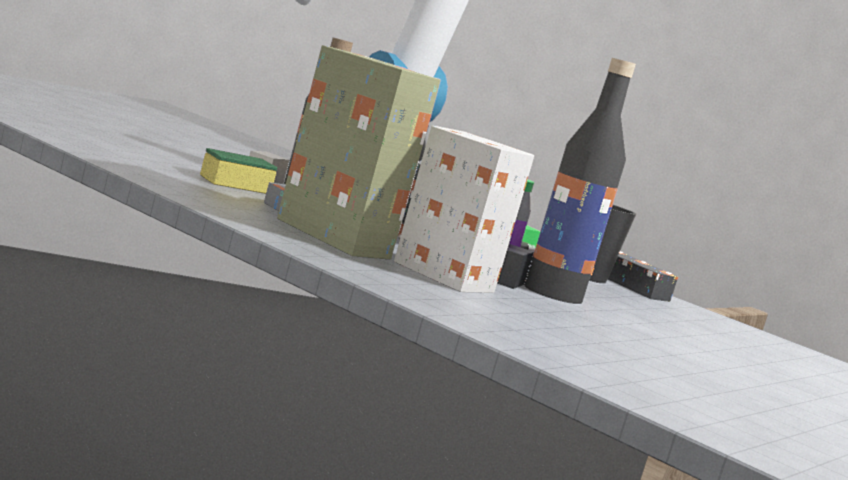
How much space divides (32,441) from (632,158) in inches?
121.15

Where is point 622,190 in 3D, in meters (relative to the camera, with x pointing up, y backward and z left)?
(0.212, -4.969, -0.850)

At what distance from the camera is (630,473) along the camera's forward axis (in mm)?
3467

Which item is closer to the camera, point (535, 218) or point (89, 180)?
point (89, 180)

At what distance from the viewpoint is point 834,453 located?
105.9 centimetres

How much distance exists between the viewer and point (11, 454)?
96.31 inches

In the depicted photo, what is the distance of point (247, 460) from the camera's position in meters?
2.763

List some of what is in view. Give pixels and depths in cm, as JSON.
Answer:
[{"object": "bottle", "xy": [582, 196], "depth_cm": 140.3}, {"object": "box", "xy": [357, 152], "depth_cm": 134.8}]

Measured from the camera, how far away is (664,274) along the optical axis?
5.346 feet

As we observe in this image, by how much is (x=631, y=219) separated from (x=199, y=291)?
2.760 metres

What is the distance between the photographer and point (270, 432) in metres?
2.984

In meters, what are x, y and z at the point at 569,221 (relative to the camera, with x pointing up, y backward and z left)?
(0.022, -1.410, -0.177)

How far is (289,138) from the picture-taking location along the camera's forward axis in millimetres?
4338

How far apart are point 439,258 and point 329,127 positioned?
0.210 meters

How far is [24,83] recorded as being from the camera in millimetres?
2067

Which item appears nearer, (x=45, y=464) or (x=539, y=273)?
(x=539, y=273)

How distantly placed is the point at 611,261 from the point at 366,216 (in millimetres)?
451

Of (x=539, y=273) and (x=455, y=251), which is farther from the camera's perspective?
(x=539, y=273)
